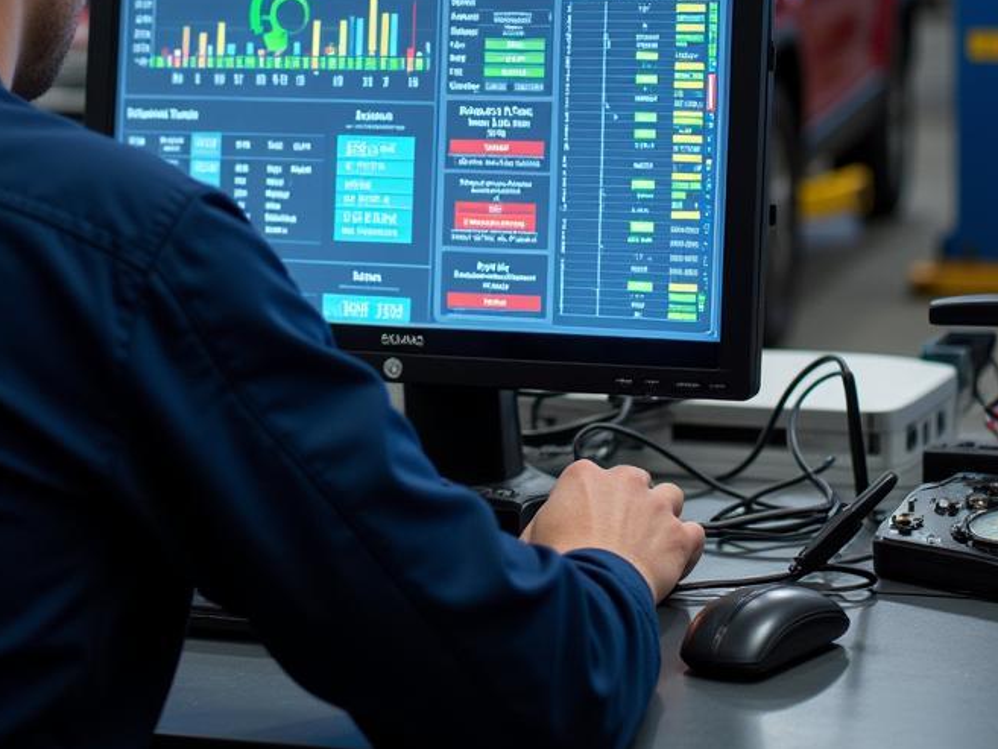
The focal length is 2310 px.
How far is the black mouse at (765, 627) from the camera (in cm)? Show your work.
Opposite edges: (685, 667), (839, 603)
True size ≈ 12.1 cm
Size in pixels = √((839 - 685)² + (667 - 603)²) = 167 px
Distance = focal length · true size / size in pixels = 2310 · 12.1 / 167 = 167.4 cm
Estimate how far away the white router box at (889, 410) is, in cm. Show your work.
Opposite edges: (671, 408), (958, 423)
True size ≈ 29.5 cm
Size in pixels = √((958 - 671)² + (423 - 408)²) = 287 px
Distance = focal length · true size / size in pixels = 2310 · 29.5 / 287 = 237.4 cm
